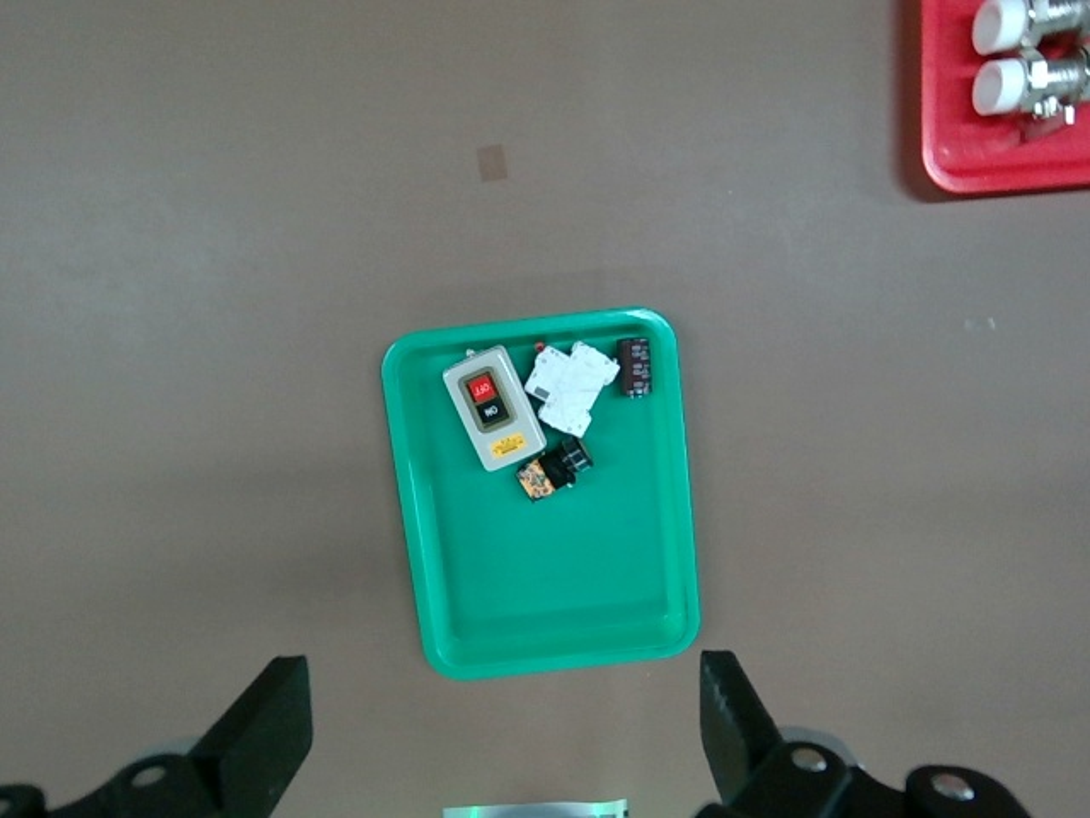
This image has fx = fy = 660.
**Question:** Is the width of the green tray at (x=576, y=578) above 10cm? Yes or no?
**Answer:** Yes

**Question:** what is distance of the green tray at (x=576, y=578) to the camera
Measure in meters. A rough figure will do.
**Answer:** 0.65m

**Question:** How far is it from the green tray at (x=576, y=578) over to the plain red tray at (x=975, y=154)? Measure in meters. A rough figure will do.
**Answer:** 0.54m

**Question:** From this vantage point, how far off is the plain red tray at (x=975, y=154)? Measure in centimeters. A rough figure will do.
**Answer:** 59cm

